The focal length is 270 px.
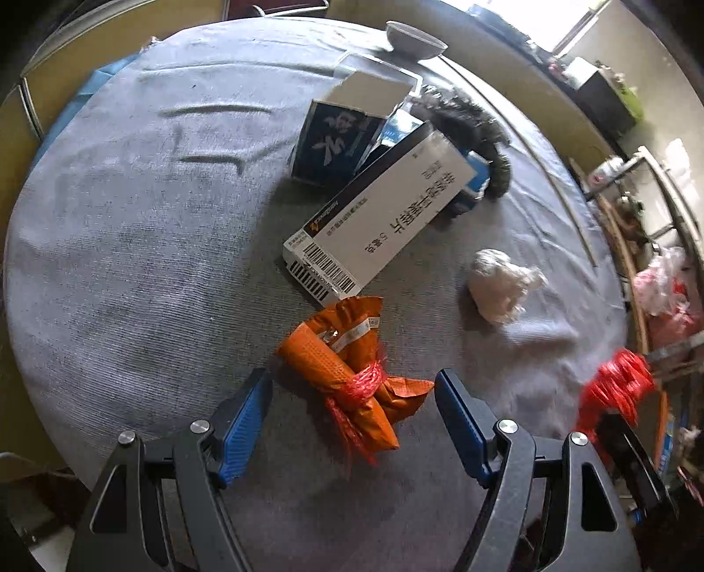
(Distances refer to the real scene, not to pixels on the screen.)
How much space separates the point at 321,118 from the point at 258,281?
0.088m

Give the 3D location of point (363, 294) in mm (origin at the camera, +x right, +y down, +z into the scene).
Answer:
(7, -4, 149)

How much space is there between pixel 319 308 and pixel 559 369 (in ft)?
0.715

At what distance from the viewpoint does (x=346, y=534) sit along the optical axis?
0.104 meters

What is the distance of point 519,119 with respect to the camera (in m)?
0.398

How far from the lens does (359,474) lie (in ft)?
0.387

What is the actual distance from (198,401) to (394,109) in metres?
0.176

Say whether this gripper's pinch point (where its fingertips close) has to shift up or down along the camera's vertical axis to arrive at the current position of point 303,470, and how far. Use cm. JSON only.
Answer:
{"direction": "down", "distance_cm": 4.6}

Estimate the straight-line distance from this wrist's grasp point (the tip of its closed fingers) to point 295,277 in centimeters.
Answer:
5.6

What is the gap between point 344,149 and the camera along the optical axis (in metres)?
0.130

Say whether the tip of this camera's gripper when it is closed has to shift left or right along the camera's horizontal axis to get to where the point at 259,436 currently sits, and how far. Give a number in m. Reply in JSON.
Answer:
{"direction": "left", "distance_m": 0.043}

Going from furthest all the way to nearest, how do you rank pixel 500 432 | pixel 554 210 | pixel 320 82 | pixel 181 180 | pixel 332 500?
pixel 554 210
pixel 320 82
pixel 181 180
pixel 332 500
pixel 500 432

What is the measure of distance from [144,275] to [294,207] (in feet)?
0.317

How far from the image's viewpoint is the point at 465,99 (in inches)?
6.95

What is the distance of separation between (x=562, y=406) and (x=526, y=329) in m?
0.091

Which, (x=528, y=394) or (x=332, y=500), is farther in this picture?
(x=528, y=394)

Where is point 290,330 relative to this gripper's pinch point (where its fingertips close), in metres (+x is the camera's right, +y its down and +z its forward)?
(-0.030, -0.021, 0.001)

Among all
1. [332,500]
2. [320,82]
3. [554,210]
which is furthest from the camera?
[554,210]

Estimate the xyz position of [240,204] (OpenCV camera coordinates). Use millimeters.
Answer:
(-66, -58, 143)

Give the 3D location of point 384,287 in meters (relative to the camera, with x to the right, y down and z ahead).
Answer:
(0.019, -0.009, 0.155)

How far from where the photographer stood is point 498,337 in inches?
6.72

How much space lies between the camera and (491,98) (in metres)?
0.380

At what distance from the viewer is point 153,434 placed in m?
0.092

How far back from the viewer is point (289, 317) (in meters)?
0.133

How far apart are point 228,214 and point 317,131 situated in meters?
0.069

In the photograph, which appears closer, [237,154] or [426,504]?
[426,504]
